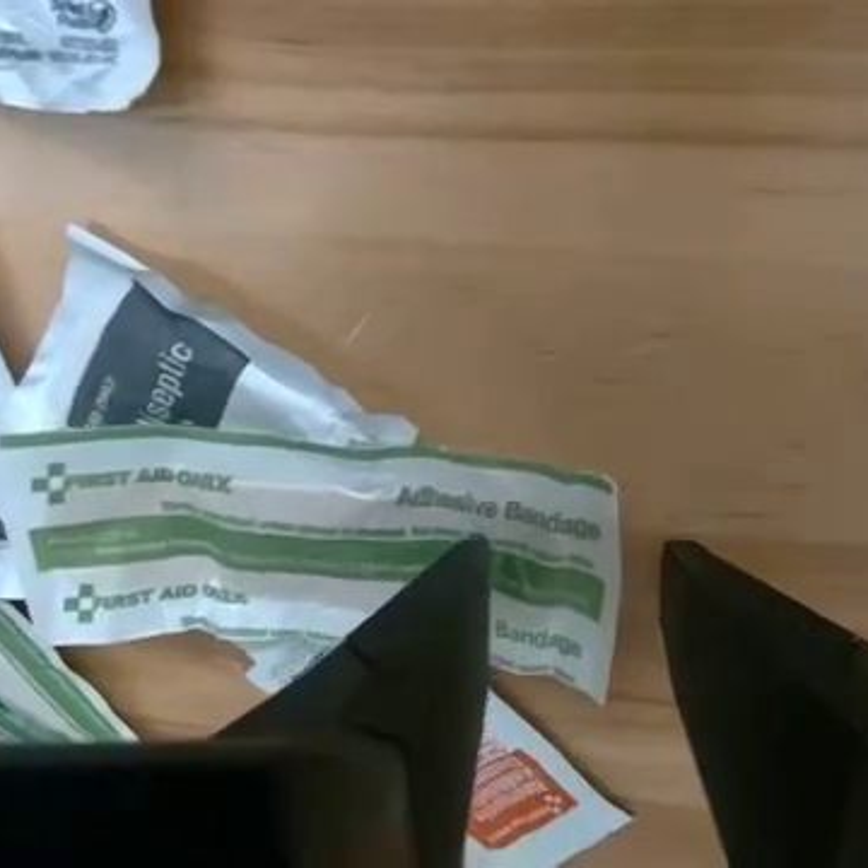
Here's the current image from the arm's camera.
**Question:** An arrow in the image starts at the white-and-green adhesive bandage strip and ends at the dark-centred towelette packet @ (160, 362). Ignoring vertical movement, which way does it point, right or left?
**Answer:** left

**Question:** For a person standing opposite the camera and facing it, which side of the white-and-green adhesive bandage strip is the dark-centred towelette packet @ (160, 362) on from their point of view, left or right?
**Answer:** right

